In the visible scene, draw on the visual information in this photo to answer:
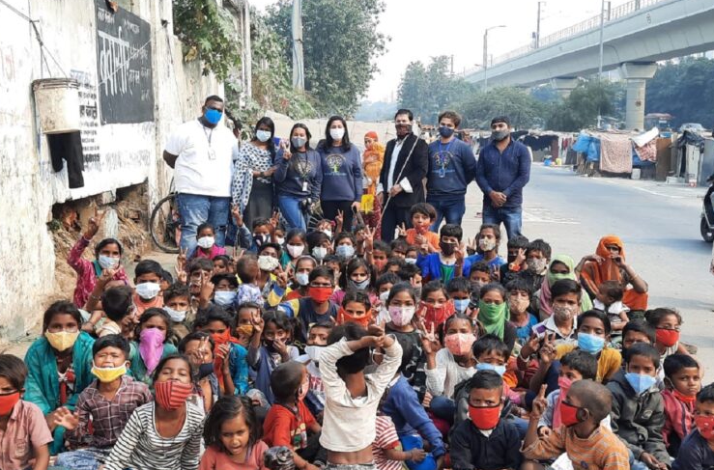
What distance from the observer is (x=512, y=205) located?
909 centimetres

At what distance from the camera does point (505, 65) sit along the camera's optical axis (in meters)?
79.0

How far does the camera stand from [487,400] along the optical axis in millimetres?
4312

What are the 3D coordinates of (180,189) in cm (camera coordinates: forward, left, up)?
(890, 177, 45)

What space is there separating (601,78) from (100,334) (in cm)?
5137

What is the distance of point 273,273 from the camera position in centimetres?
668

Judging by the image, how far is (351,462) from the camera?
3.93 m

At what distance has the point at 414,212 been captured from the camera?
7928 mm

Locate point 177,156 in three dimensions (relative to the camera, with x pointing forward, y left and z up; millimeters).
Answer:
(9015, 1821, 793)

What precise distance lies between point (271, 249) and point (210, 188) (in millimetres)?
2173

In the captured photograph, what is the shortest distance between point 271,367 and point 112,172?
5.33 m

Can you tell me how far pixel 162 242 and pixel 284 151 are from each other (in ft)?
10.3

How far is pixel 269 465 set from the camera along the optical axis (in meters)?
3.76

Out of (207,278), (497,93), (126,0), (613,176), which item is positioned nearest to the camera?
(207,278)

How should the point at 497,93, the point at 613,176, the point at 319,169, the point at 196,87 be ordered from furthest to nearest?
1. the point at 497,93
2. the point at 613,176
3. the point at 196,87
4. the point at 319,169

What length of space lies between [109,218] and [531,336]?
238 inches

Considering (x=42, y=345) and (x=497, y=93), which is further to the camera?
(x=497, y=93)

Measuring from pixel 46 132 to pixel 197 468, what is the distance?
14.2ft

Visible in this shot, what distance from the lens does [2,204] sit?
22.2 feet

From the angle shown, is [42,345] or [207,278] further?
[207,278]

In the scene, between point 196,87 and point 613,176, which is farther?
point 613,176

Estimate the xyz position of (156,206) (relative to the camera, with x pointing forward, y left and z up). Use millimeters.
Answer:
(11396, 2576, 371)

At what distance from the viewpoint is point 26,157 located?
7.26 m
